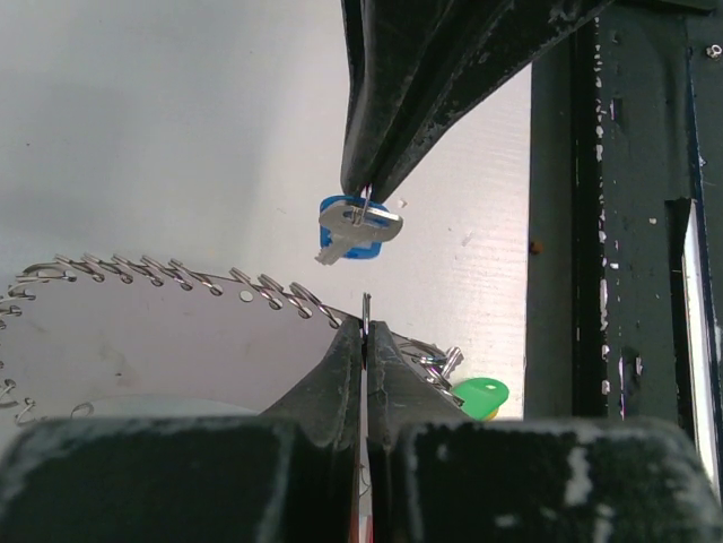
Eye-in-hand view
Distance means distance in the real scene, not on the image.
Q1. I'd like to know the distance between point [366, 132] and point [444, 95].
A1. The estimated distance from point [444, 95] to point [366, 132] is 2.2 cm.

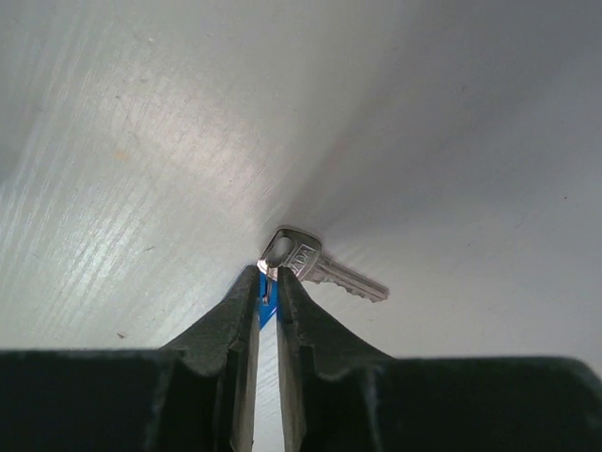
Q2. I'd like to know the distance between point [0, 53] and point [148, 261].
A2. The estimated distance from point [148, 261] to point [0, 53] is 8.9 cm.

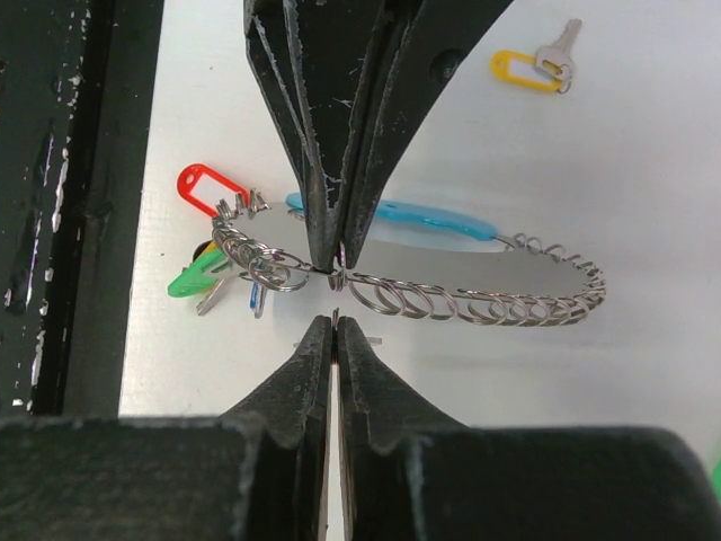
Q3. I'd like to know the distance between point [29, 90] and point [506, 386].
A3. The estimated distance from point [506, 386] to point [29, 90] is 31.4 cm.

